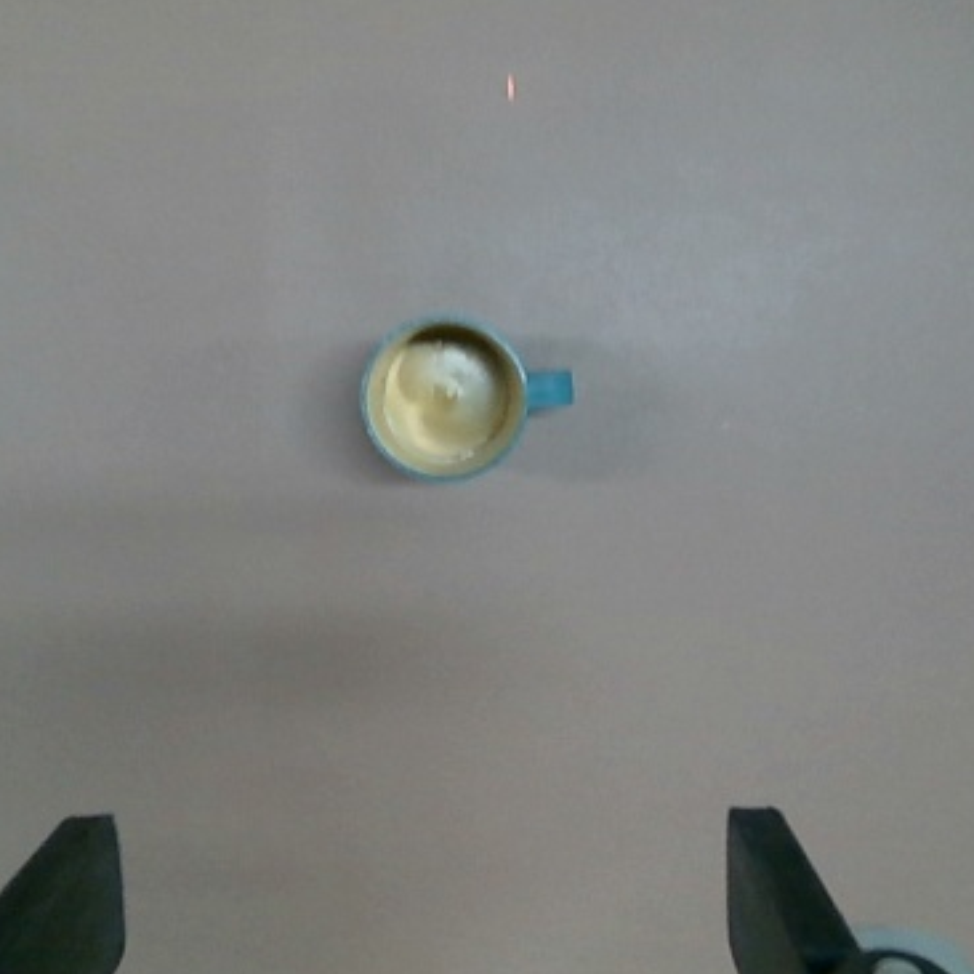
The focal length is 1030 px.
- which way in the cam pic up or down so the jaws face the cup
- up
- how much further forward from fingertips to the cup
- 44.3 cm
